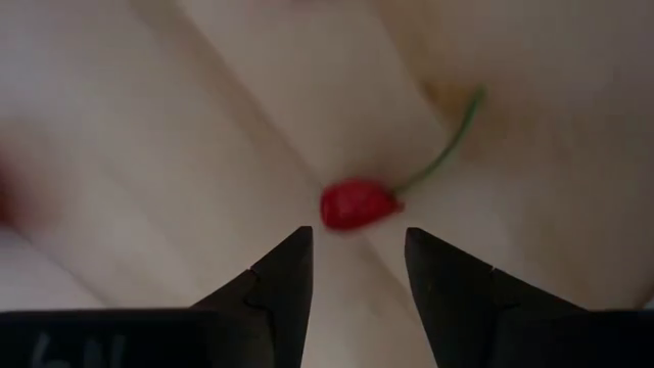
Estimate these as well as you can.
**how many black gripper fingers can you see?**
two

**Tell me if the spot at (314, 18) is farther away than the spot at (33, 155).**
nope

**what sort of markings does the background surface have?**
it has blurry darker lines running diagonally across it.

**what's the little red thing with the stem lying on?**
it's lying on a pale, wood-looking surface.

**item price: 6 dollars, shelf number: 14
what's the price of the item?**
6 dollars

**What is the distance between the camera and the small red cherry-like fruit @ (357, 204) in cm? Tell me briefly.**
Roughly 11.3 cm from the viewpoint.

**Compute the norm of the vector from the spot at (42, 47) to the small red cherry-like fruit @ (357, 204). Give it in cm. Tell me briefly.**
Approximately 12.5 cm.

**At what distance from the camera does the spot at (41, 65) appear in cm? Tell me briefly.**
The depth is 12.0 cm.

